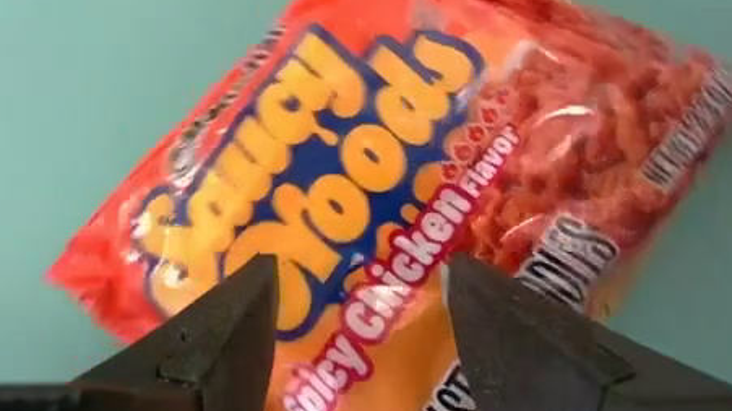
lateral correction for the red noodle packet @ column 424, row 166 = right
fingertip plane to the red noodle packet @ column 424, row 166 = 0.8 inches
